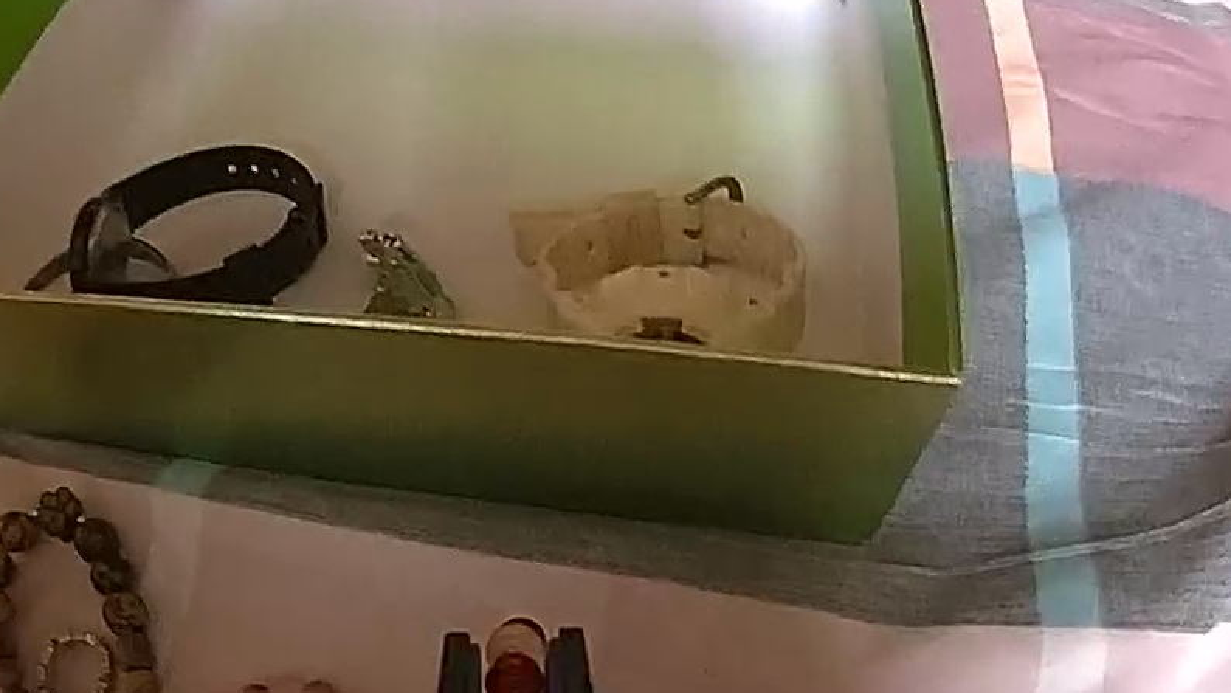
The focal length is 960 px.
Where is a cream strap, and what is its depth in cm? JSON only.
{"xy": [667, 276], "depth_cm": 19.8}
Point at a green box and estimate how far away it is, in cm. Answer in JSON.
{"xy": [377, 402], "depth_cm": 18.6}
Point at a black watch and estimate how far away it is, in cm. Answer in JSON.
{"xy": [202, 225], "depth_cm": 27.5}
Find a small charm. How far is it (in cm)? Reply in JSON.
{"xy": [403, 284], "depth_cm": 24.5}
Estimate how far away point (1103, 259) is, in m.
0.237
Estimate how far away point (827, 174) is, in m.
0.260
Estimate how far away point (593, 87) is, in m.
0.286
